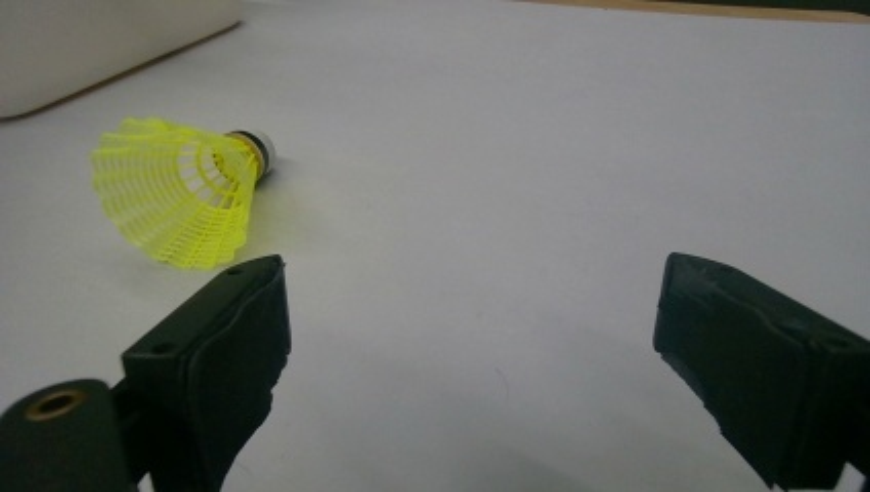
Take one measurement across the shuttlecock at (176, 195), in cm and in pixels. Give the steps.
Actual size ≈ 6.0 cm
Opposite edges: (166, 263), (187, 125)
Size in pixels = sqrt((187 - 166)^2 + (263 - 125)^2) = 140 px
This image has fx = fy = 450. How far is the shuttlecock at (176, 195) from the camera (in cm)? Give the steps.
Distance from the camera = focal length * actual size / size in pixels = 450 * 6.0 / 140 = 19.3 cm
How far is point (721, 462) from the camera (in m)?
0.120
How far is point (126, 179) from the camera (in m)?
0.184
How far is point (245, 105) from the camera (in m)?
0.306
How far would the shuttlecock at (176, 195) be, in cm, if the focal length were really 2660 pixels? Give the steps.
Distance from the camera = focal length * actual size / size in pixels = 2660 * 6.0 / 140 = 114.0 cm
